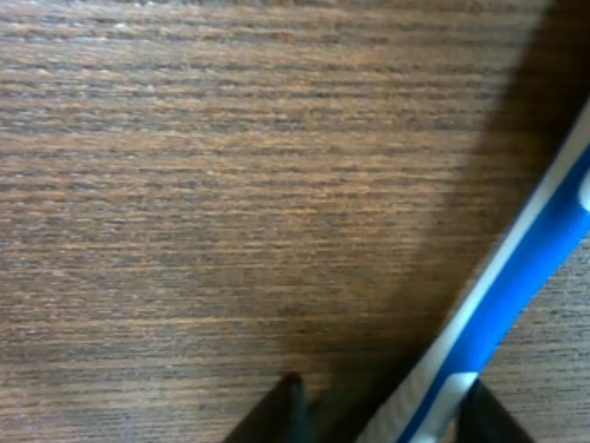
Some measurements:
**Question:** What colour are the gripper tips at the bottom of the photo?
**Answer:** The gripper tips are black.

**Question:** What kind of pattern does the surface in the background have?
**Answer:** It has a wood-grain pattern of fine, roughly horizontal lines.

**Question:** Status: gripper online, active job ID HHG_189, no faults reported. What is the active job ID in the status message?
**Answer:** The active job ID is HHG_189.

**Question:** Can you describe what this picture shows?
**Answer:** A long, slim two-tone object lies at an angle over a wood-look surface, with blurry dark gripper tips at the bottom edge.

**Question:** Give the depth of the point at <263, 30> relative to the camera. Report lengths in centimeters. Tell me briefly.
**Answer:** About 6.5 centimetres from the camera.

